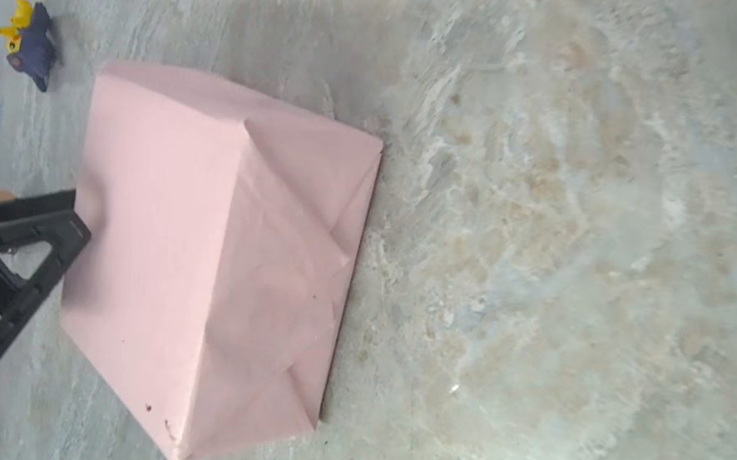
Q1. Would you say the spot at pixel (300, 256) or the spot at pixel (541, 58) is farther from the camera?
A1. spot at pixel (300, 256)

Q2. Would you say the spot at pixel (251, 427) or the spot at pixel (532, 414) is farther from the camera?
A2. spot at pixel (251, 427)

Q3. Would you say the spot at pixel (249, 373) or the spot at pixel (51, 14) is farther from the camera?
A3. spot at pixel (51, 14)

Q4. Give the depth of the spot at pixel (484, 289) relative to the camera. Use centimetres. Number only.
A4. 23.5

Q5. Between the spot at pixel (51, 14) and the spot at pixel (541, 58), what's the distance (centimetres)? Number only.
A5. 51.3

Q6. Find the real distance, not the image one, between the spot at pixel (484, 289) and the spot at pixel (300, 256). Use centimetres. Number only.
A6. 8.2

